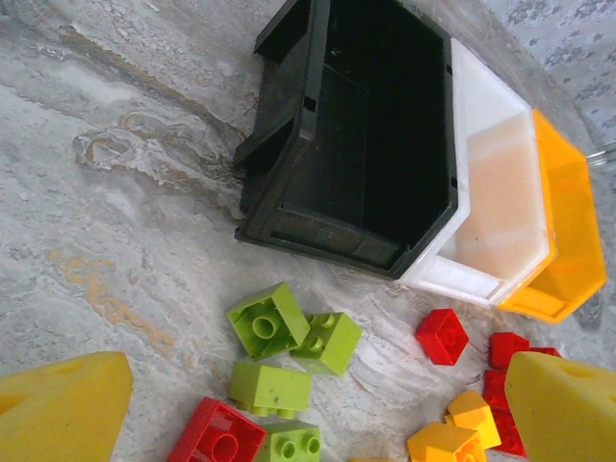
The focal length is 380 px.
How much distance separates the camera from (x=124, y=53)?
0.210 metres

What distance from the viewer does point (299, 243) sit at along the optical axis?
8.33 inches

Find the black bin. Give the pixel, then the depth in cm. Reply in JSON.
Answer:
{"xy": [375, 125], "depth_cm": 30.8}

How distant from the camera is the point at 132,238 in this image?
0.192 m

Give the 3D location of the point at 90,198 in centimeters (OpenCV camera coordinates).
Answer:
(-10.9, -1.6, 18.5)

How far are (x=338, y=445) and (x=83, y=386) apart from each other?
202 mm

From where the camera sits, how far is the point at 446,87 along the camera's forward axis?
0.259 meters

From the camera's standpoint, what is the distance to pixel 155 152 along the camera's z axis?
209 mm

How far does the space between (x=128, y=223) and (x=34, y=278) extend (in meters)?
0.047

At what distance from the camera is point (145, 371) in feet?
0.600

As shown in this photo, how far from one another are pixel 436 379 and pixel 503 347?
0.282 feet

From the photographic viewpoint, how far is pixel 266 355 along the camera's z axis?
0.204 m

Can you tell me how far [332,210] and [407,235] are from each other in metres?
0.057

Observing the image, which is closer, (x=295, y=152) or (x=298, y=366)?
(x=295, y=152)

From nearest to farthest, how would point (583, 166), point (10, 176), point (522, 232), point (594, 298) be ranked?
1. point (10, 176)
2. point (522, 232)
3. point (583, 166)
4. point (594, 298)

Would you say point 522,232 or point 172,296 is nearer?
point 172,296

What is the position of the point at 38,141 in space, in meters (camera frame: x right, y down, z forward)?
(-0.130, -0.042, 0.176)

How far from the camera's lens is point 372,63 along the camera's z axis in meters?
0.297
